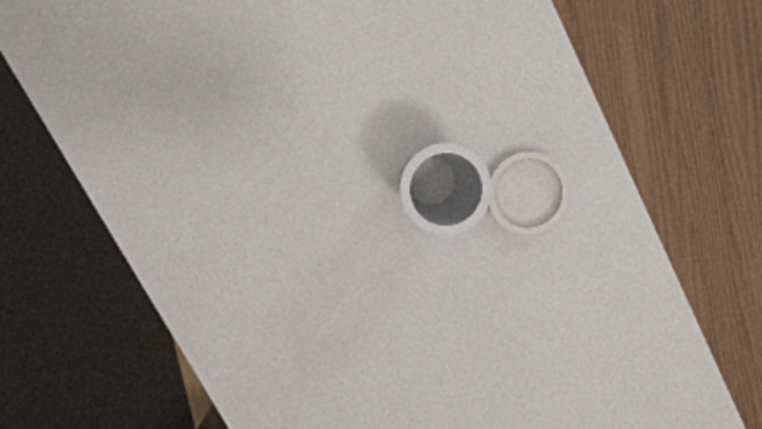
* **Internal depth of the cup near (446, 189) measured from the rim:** 6.7 centimeters
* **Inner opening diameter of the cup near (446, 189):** 3.8 centimeters
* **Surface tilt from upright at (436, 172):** 90°
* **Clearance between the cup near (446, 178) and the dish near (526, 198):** 1.5 centimeters
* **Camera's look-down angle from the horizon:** 83°
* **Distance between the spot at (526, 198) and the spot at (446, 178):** 5.3 centimeters
